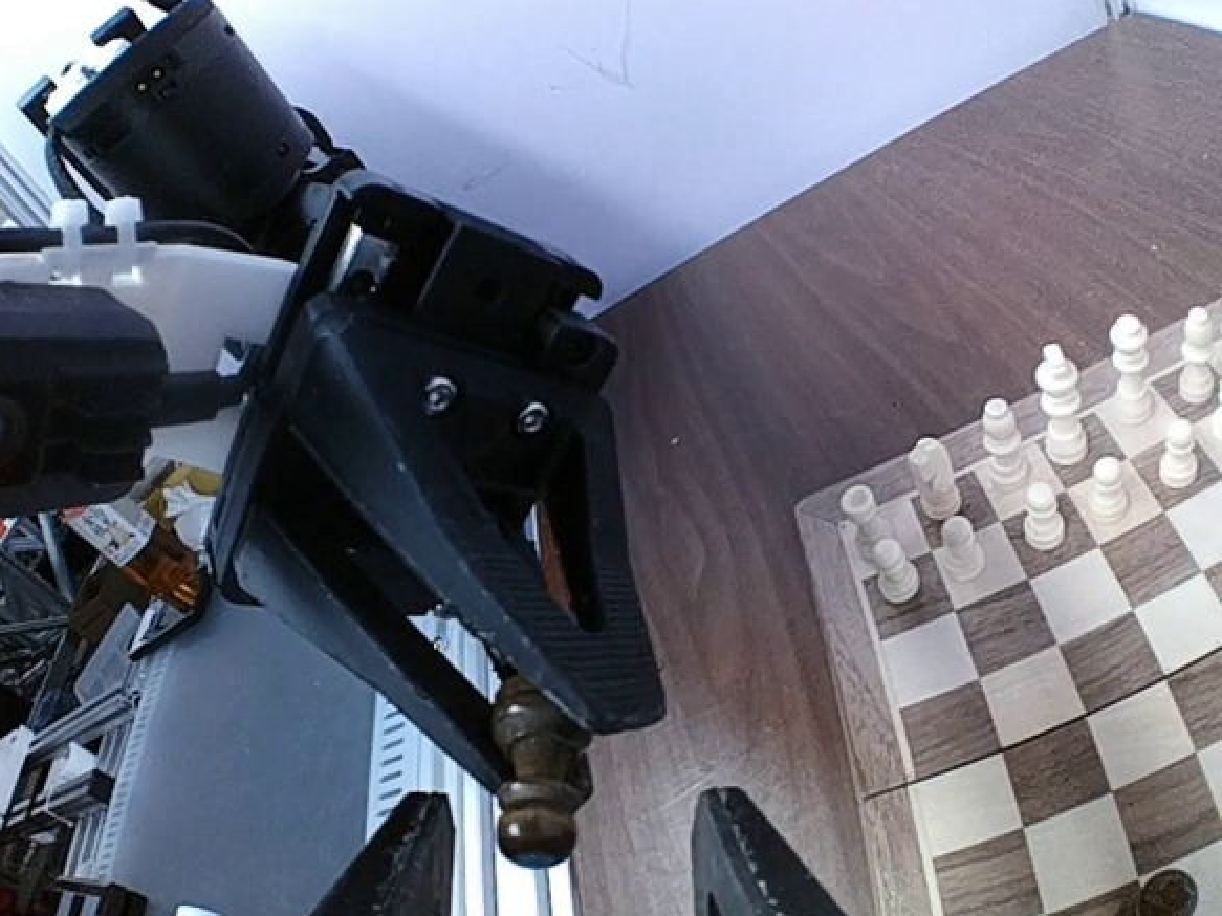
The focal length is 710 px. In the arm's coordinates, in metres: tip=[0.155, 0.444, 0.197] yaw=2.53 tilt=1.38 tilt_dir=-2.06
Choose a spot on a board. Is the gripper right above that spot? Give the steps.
Board: pixel (1028, 707)
Spot straight below the gripper: (572, 826)
Gap right in the image: about 0.081 m
Gap up in the image: about 0.059 m
Image right, in the arm's axes = (cos(yaw), sin(yaw)) = (cos(2.53), sin(2.53)) = (-0.819, 0.574)
Image up, in the arm's axes = (-sin(yaw), cos(yaw)) = (-0.574, -0.819)
Move = gap right * image right + gap up * image up = 0.081 * (-0.819, 0.574) + 0.059 * (-0.574, -0.819) = (-0.100, -0.002) m
Goal = tip + move = (0.155, 0.444) + (-0.100, -0.002) = (0.055, 0.442) m
Distance to move = sqrt((-0.100)^2 + (-0.002)^2) = 0.100 m
Lined up (within 0.02 m)? 0.100 >= 0.02, so no
